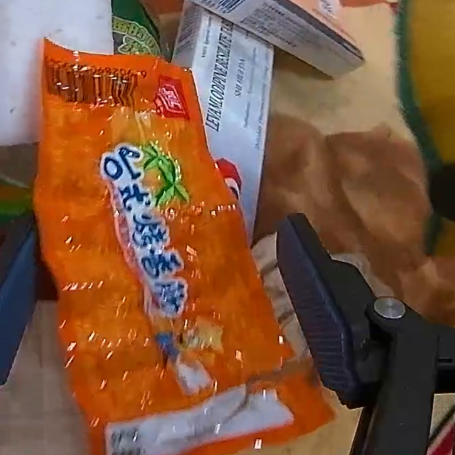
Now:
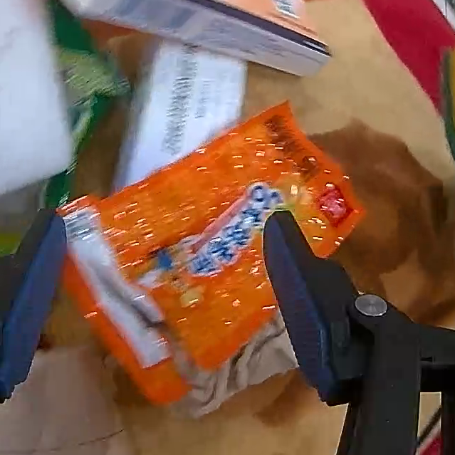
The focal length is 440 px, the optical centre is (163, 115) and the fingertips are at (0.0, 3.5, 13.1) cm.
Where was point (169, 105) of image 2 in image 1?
[211, 80]
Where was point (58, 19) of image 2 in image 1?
out of view
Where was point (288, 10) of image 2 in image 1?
[329, 10]
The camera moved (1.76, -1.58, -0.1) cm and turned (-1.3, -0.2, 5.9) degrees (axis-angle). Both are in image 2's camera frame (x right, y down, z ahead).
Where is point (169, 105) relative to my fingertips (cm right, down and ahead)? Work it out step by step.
Match in image 1: (211, 80)
Lens distortion: small
Without the rotation = (211, 80) rotated by (1.3, 0.2, -5.9) degrees = (208, 65)
Parallax in y = 65 - 105 = -40 px
Pixels from centre = 65 - 115 = -50 px
Depth = (focal length × move down - pixels from centre × move ahead) / parallax = (440 × (-1.58) - (-50) × (-0.1)) / (-40) = (-695.2 - 5) / (-40) = -700.2 / (-40) = 17.5 cm
Right of the camera = (x - centre x) × depth / focal length = (169 - 163) × 17.5 / 440 = 0.2 cm
Down from the camera = (y - centre y) × depth / focal length = (105 - 115) × 17.5 / 440 = -0.4 cm
Offset = (right, down, depth) - fingertips = (0.2, -0.4, 17.5) - (0.0, 3.5, 13.1) = (0.2, -3.9, 4.4) cm
Between the fingers? no
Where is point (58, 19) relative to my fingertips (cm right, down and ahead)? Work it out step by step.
Match in image 1: out of view, so can't triangulate
Depth by eye ≈ 16.9 cm
Right of the camera ≈ -4.2 cm
Down from the camera ≈ -3.8 cm
Offset = (right, down, depth) - fingertips = (-4.2, -3.8, 16.9) - (0.0, 3.5, 13.1) = (-4.2, -7.3, 3.8) cm
Between the fingers? no
